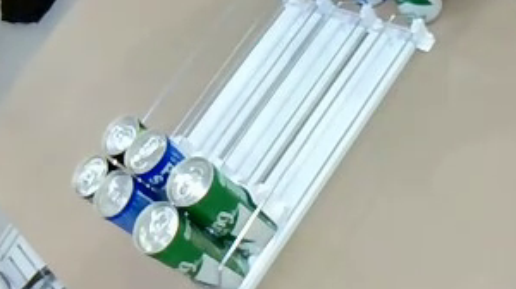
the green can at (221, 205) width = 5.3 cm
the green can at (221, 205) distance from lens = 57.8 cm
the green can at (221, 205) to the blue can at (152, 153) straight line = 9.4 cm
